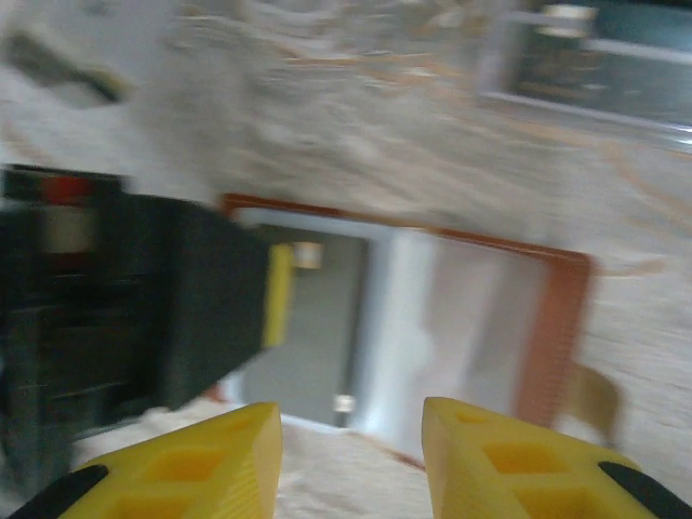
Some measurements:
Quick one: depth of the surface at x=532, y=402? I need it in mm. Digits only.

179

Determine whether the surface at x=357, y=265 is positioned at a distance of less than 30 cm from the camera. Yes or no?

Yes

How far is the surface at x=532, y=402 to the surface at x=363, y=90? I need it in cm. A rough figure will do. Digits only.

15

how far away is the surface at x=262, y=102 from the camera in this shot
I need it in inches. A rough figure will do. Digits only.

7

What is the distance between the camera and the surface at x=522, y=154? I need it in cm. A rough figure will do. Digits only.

17

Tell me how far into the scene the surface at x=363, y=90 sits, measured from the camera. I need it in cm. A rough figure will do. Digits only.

18

